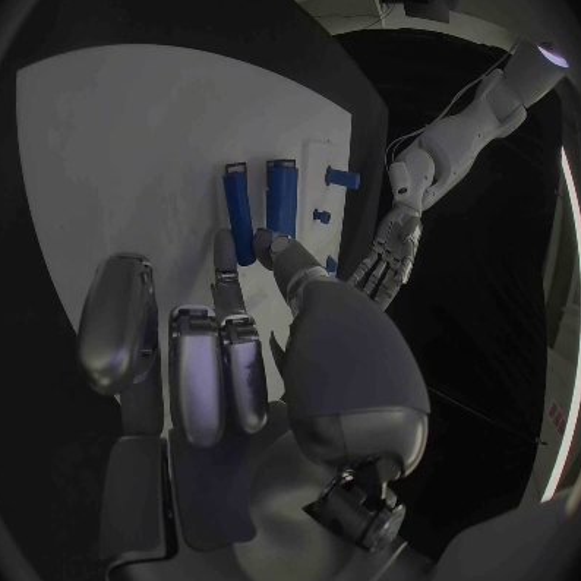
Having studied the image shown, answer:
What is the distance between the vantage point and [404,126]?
932 mm

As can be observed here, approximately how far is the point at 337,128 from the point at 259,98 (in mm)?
166

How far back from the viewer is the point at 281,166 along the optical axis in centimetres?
14.7

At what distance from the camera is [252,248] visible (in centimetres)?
13.6

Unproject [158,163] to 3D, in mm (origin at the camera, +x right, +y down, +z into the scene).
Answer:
(-75, -60, 88)

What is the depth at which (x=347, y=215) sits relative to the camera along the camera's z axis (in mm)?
378

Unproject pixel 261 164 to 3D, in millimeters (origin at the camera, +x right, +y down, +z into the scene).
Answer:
(-24, -87, 156)

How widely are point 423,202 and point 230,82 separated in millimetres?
423

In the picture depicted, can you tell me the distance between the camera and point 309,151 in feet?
0.655

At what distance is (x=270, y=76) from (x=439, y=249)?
41.13 inches

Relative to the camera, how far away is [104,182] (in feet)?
0.216

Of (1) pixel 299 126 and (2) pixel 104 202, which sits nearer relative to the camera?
(2) pixel 104 202

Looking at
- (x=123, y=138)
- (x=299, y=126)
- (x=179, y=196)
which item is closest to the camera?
(x=123, y=138)

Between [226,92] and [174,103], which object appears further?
[226,92]

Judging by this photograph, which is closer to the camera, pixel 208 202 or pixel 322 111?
pixel 208 202

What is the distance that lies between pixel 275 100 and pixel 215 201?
9.8 cm

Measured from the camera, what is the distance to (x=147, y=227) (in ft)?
0.308

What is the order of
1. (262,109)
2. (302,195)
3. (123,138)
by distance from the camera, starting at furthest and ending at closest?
(302,195) → (262,109) → (123,138)

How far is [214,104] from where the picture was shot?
0.342 feet

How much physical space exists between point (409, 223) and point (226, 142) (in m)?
0.358

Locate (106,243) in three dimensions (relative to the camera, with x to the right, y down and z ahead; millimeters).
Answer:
(-99, -21, 75)

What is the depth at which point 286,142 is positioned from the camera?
174mm

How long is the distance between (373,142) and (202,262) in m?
0.503
